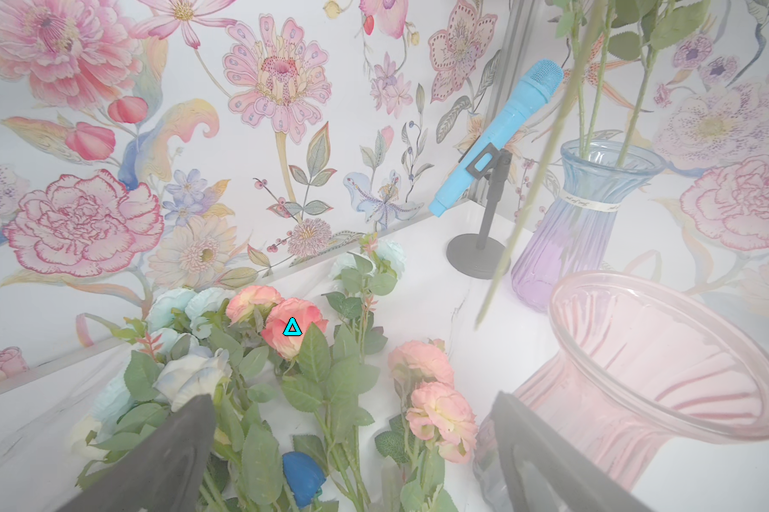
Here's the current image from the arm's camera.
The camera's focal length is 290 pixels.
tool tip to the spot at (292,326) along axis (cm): 19
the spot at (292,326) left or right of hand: left
